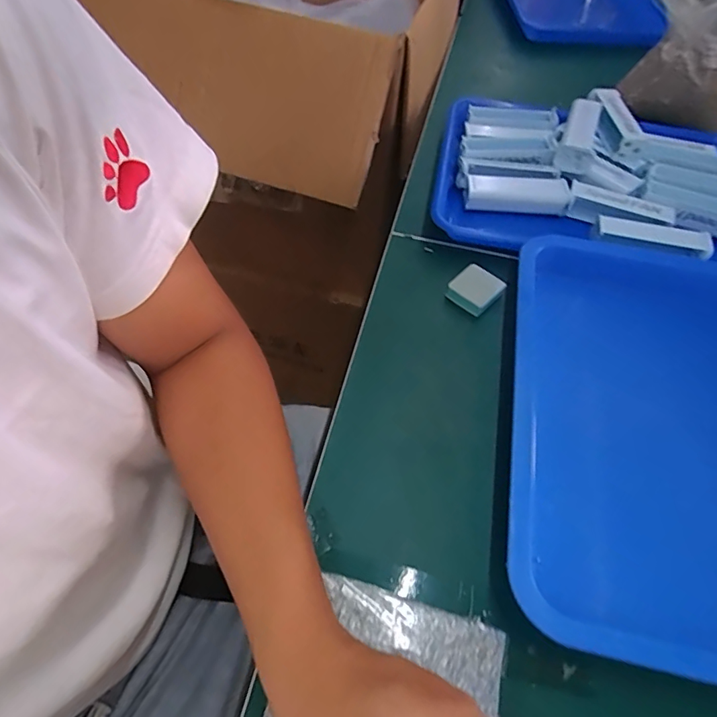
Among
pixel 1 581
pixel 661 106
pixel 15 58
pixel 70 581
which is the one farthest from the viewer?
pixel 661 106

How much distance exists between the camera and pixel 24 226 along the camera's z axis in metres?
0.186

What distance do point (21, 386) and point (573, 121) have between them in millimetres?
595

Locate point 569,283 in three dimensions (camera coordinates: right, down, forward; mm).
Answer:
(207, -73, 467)

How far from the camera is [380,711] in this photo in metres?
0.190

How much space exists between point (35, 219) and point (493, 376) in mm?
312

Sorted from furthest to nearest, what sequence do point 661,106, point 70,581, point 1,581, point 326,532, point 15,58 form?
point 661,106, point 326,532, point 70,581, point 1,581, point 15,58

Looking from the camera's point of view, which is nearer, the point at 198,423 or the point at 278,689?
the point at 278,689

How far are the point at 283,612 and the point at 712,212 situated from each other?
529 millimetres

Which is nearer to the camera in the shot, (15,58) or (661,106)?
(15,58)

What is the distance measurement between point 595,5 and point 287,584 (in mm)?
1188

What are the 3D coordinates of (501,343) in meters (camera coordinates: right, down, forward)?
(0.119, -0.013, 0.395)

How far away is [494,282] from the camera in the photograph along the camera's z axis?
42.8 cm

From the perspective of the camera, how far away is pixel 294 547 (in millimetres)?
252

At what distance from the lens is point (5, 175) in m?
0.177

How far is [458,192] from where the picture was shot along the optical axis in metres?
0.513

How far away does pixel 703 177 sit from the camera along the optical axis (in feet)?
1.654

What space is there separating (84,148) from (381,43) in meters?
0.391

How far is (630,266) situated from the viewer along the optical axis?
424 millimetres

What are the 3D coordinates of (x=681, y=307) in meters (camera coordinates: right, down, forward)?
(0.289, -0.046, 0.426)

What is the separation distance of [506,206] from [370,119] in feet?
0.567

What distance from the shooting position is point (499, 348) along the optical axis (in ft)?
1.289

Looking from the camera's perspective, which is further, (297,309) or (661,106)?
(297,309)
